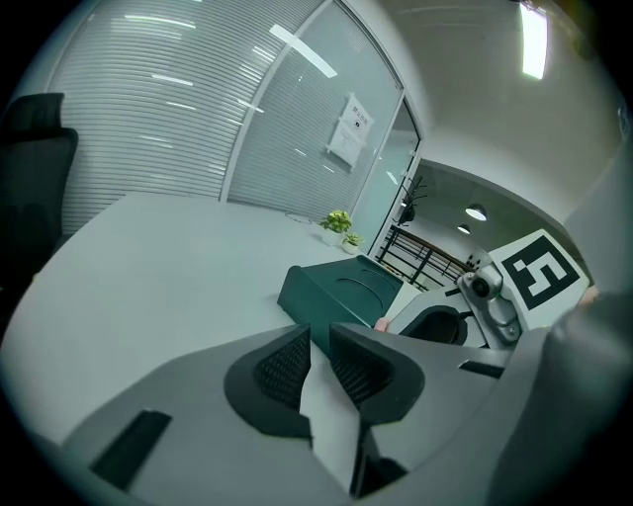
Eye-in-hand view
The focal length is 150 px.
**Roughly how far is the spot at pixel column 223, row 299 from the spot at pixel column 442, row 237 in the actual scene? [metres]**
4.769

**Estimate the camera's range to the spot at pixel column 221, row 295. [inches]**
7.9

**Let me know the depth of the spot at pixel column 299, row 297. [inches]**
7.8

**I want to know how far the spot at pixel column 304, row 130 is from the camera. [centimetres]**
71.4

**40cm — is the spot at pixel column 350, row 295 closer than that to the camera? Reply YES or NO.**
YES

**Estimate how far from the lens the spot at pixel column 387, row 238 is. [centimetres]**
222.0

